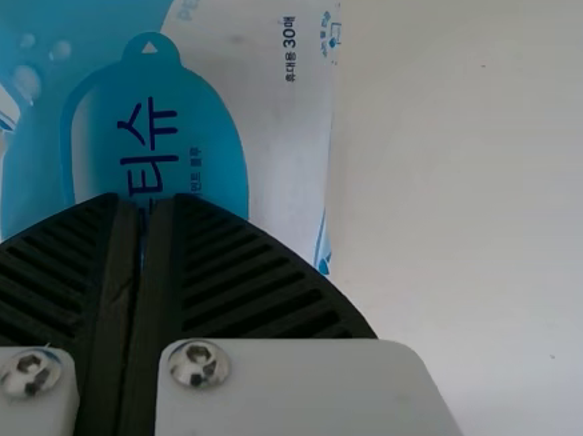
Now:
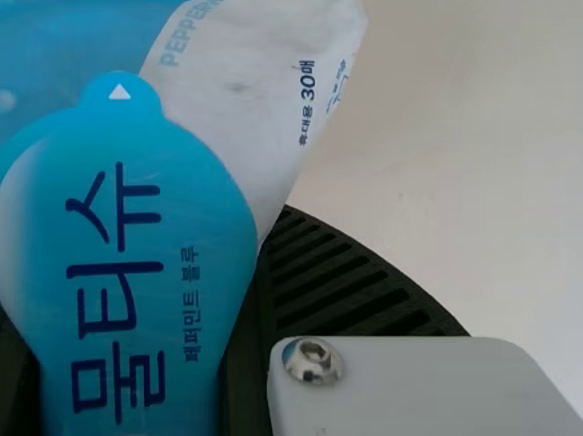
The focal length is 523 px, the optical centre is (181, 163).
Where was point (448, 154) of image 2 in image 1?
[538, 35]
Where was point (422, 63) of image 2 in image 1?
out of view
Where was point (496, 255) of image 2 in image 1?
out of view
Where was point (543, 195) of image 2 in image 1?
out of view
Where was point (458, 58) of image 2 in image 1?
out of view
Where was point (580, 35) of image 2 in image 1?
out of view
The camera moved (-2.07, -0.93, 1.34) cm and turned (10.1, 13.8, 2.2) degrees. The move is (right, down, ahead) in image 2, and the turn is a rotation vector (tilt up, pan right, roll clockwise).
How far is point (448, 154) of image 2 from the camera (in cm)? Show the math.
In image 1: (538, 35)
Lens distortion: small
Corrected for the turn = (538, 35) rotated by (-10.1, -13.8, -2.2) degrees = (368, 130)
Shift in x = 368 - 448 = -80 px
Pixels from centre = 368 - 181 = 187 px
Depth = (focal length * move right - pixels from centre * move ahead) / shift = (523 * (-2.07) - 187 * 1.34) / (-80) = (-1082.61 - 250.58) / (-80) = -1333.19 / (-80) = 16.7 cm
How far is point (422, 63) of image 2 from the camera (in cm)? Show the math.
In image 1: out of view, so can't triangulate
Estimated depth: about 16.3 cm
